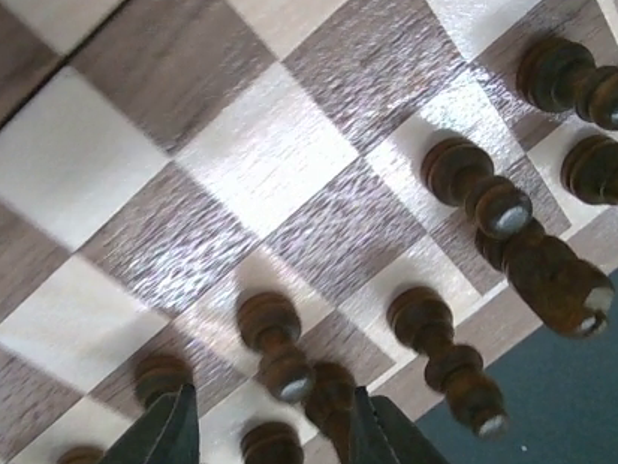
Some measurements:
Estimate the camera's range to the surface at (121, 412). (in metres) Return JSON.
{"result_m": 0.153}

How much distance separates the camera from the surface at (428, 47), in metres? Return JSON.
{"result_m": 0.127}

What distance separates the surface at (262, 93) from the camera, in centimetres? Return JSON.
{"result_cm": 12.2}

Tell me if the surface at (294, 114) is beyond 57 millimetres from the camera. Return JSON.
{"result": true}

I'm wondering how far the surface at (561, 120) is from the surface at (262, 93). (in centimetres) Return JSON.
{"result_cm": 7.5}

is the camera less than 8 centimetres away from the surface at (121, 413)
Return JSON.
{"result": false}

